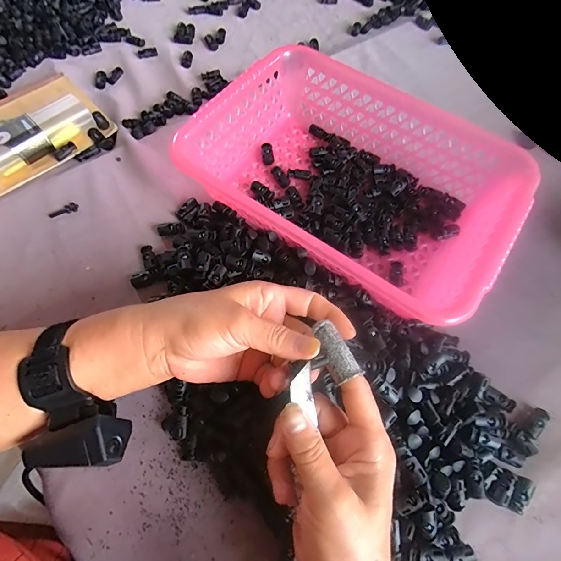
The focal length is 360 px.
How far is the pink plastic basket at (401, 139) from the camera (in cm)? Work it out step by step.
Opposite edges: (203, 104), (509, 256)
Real size ≈ 35.2 cm
Size in pixels = √((509 − 203)² + (256 − 104)²) = 342 px
Distance from the camera = focal length × real size / size in pixels = 360 × 35.2 / 342 = 37.1 cm
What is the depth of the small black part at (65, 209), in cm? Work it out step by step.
Opposite edges: (47, 215), (78, 206)
Real size ≈ 3.5 cm
Size in pixels = √((78 − 47)² + (215 − 206)²) = 32 px
Distance from the camera = focal length × real size / size in pixels = 360 × 3.5 / 32 = 39.4 cm
